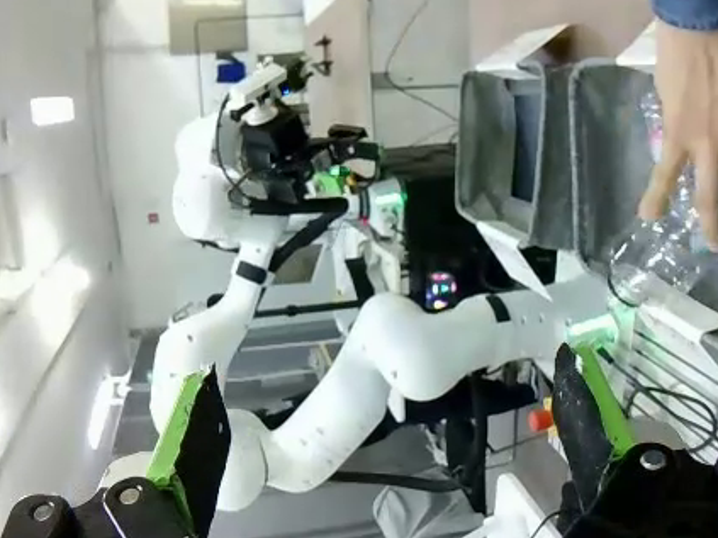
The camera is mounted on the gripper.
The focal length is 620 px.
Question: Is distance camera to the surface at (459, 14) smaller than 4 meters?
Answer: yep

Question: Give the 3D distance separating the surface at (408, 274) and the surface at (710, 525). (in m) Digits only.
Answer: 1.79

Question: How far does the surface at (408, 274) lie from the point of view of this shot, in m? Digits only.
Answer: 1.87

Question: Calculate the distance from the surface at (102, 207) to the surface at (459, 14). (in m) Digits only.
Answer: 3.91

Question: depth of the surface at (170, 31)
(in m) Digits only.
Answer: 5.14

